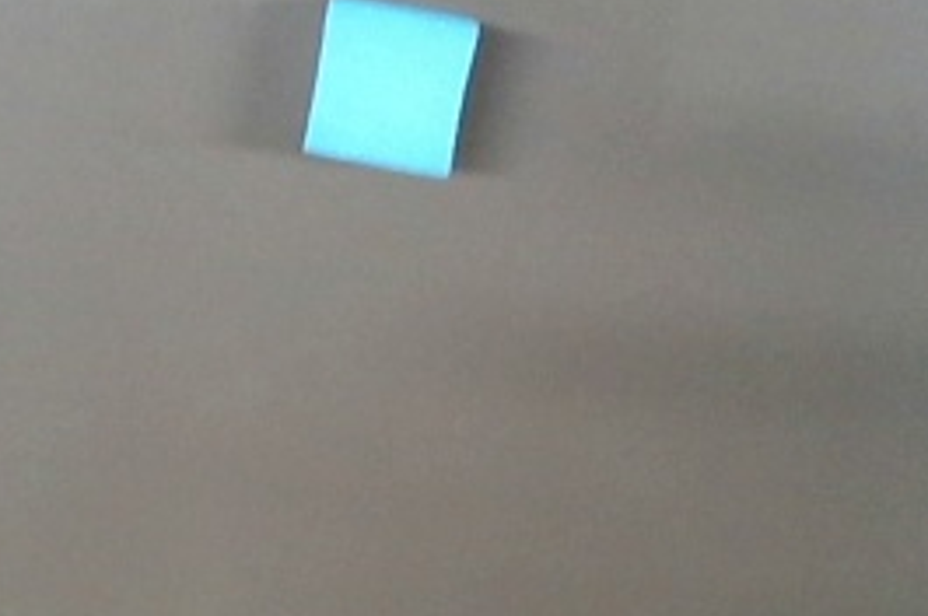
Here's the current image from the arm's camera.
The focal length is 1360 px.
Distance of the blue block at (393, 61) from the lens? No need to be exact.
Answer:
Approx. 52 cm
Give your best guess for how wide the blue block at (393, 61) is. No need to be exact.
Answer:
Approx. 6 cm
